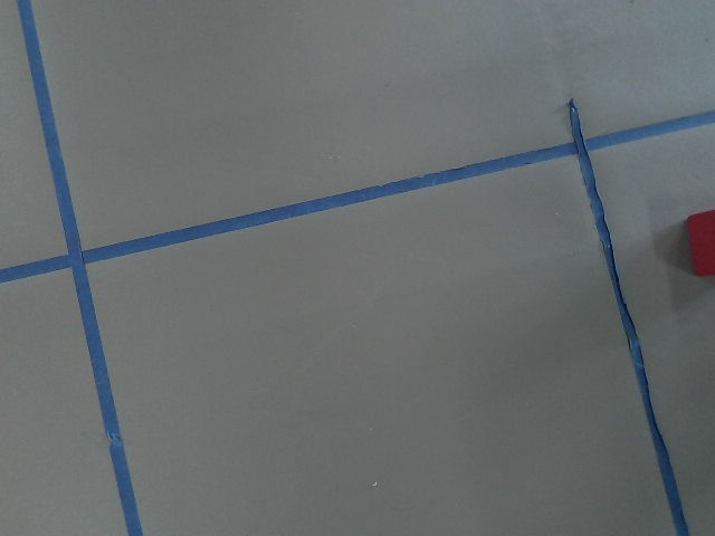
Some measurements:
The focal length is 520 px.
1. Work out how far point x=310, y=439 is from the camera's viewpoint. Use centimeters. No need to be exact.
39 centimeters
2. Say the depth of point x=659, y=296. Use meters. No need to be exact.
0.42 meters
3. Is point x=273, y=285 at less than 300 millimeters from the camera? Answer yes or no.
no
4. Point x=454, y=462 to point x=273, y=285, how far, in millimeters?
195 millimeters
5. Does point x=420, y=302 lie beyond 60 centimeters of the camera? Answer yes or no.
no
